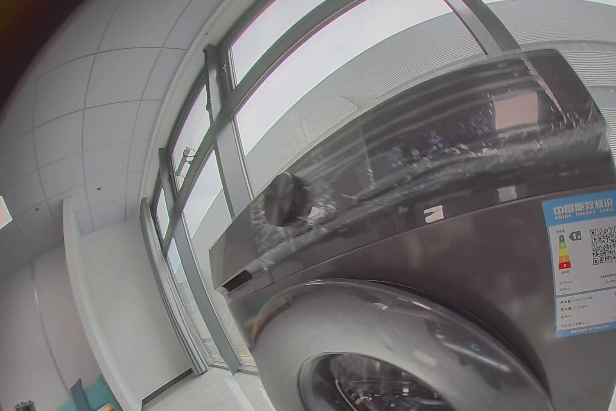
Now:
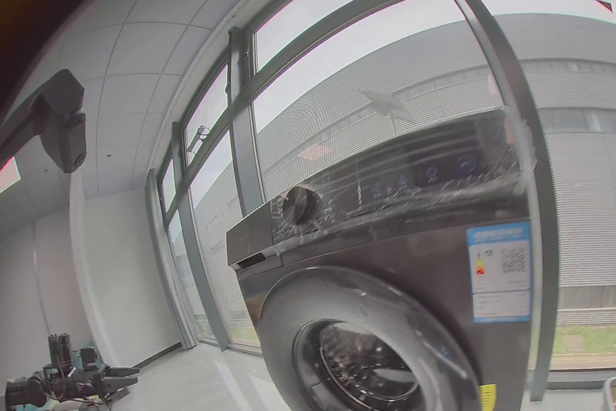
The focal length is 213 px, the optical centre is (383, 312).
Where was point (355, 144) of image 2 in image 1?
hidden
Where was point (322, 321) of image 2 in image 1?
[331, 353]
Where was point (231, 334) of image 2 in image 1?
[241, 356]
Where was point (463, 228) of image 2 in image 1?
[534, 202]
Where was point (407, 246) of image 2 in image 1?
[452, 235]
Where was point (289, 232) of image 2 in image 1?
[275, 237]
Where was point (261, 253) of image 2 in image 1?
[246, 270]
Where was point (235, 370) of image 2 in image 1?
[250, 393]
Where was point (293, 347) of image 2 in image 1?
[298, 384]
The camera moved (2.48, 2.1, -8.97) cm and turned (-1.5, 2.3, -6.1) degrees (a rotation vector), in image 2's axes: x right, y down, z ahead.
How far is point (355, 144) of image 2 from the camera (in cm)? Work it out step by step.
Same point in image 1: hidden, so can't triangulate
Depth by eye ≈ 81.7 cm
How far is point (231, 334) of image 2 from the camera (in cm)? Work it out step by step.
Same point in image 1: (241, 356)
Lens distortion: too large to triangulate
Depth by eye ≈ 209.8 cm
